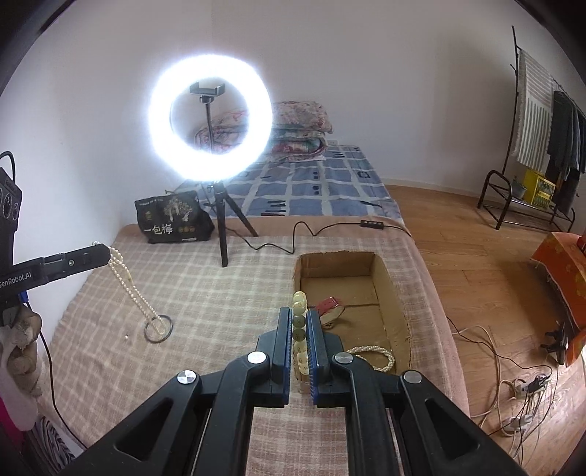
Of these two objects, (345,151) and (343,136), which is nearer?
(345,151)

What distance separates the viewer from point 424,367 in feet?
1.00

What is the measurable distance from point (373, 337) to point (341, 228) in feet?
1.13

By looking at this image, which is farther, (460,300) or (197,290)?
(460,300)

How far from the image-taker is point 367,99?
4.136 feet

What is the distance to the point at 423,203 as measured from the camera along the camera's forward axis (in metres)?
1.45

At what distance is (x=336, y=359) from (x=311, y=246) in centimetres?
49.5

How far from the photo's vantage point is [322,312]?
0.35m

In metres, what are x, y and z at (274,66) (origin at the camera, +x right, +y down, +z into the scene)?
(-0.144, -1.298, 1.157)

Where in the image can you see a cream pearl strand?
(133, 292)

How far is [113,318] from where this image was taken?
396 mm

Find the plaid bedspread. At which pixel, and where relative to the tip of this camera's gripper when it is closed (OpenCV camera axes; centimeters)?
[205, 293], offset (-19.7, 4.9, 33.4)

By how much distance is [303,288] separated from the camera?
462mm

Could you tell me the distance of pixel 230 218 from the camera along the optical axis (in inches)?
27.20

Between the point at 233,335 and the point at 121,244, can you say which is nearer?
the point at 233,335

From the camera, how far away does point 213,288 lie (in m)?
0.47

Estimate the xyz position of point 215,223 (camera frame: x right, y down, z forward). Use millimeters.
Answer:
(-251, -99, 682)

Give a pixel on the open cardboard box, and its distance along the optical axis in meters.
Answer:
(388,278), 0.390 meters

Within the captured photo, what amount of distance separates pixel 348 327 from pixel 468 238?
4.145 ft

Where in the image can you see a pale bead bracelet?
(299,304)

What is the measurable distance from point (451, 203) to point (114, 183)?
6.916 ft
